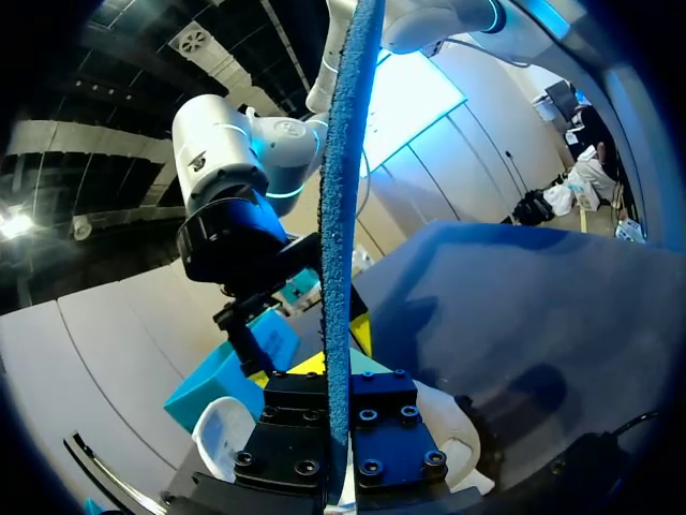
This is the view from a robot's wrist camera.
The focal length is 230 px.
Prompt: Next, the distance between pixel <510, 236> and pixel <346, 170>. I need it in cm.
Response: Roughly 46.6 centimetres in a straight line.

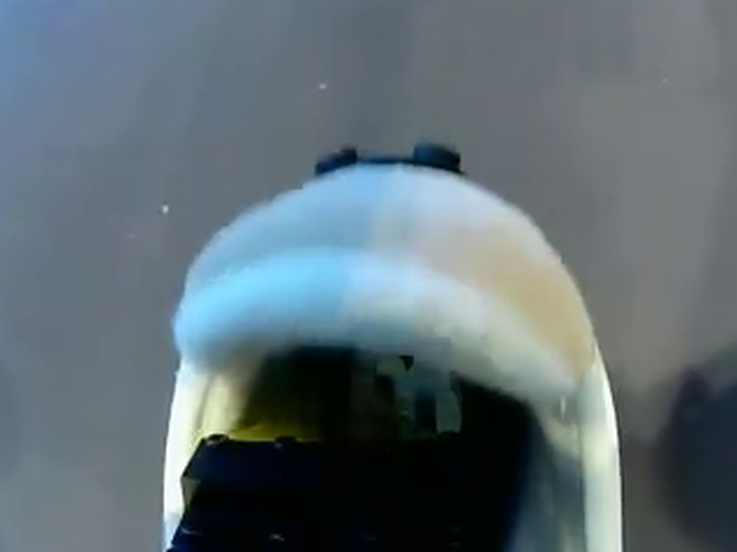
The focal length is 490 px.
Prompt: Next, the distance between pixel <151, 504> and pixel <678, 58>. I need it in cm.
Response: Roughly 27.7 centimetres in a straight line.

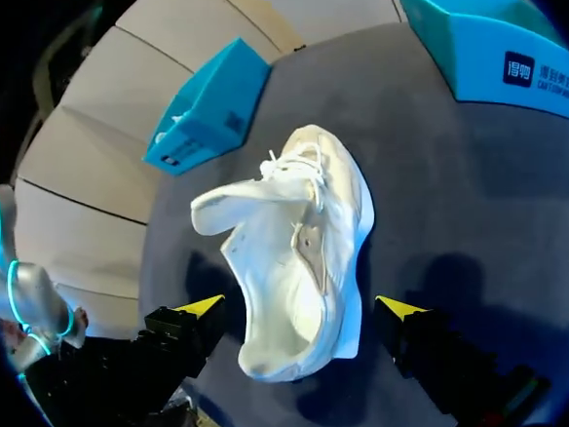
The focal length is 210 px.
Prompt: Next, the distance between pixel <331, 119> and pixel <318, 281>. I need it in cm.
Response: Roughly 26.1 centimetres in a straight line.

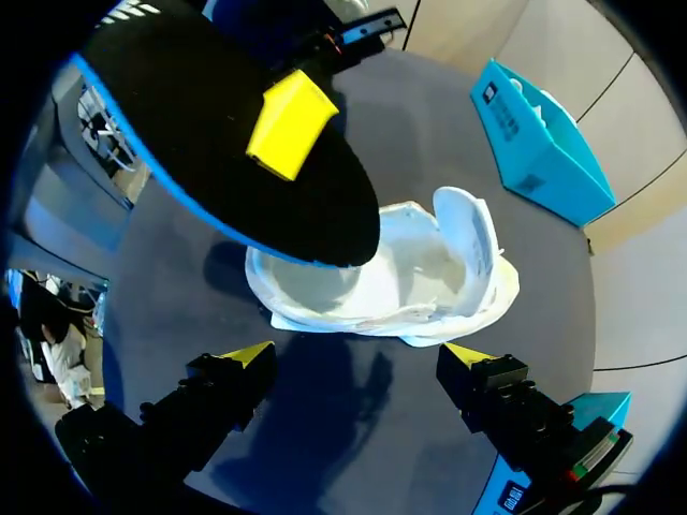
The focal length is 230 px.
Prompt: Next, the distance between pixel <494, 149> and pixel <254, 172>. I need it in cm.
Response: Roughly 47.7 centimetres in a straight line.

